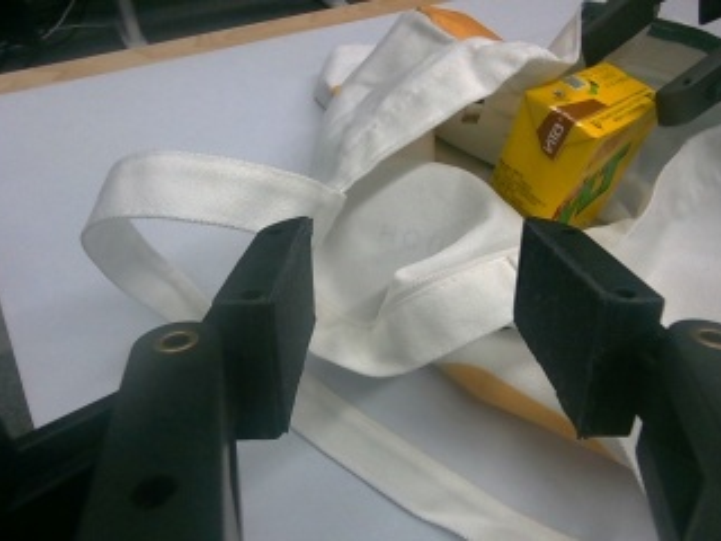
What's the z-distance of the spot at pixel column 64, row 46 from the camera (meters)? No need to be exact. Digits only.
1.60
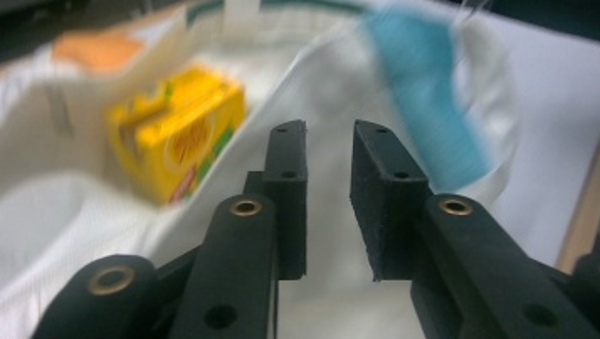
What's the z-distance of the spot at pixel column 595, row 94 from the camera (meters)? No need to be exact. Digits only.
0.41
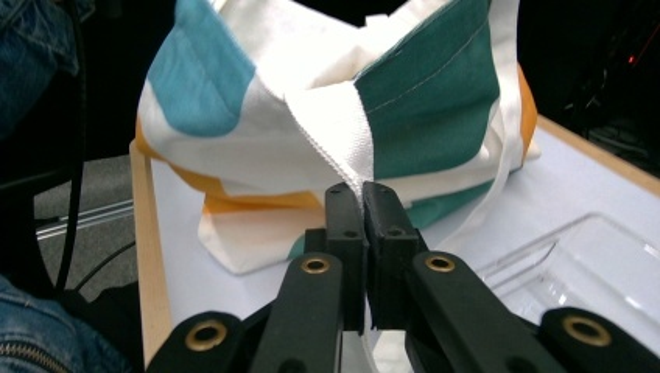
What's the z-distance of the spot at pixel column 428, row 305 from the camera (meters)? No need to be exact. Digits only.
0.06
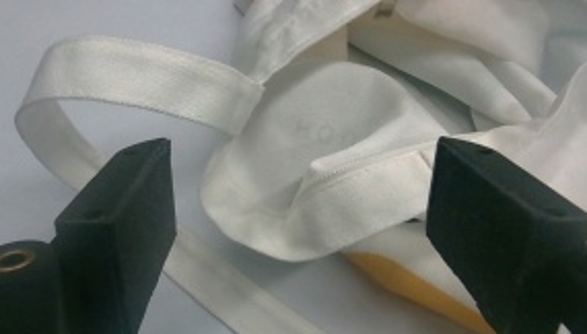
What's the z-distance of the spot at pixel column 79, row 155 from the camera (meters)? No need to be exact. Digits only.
0.22
